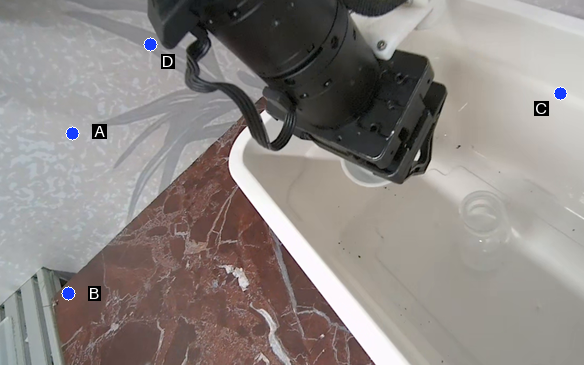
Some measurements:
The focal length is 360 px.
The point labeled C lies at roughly 9.9 inches from the camera.
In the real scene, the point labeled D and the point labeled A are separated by 6.3 inches, point to point.
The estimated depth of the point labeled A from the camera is 21.8 inches.
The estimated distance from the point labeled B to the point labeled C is 25.5 inches.
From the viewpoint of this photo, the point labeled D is 21.6 inches away.
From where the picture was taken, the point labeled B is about 22.5 inches away.
